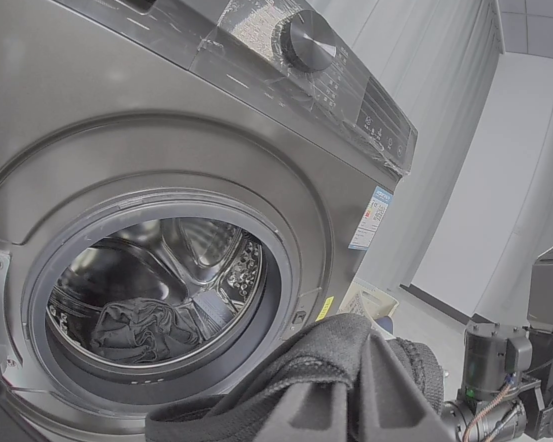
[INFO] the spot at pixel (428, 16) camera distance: 98 cm.
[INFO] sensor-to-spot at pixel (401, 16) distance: 89 cm.
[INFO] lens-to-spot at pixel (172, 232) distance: 55 cm.
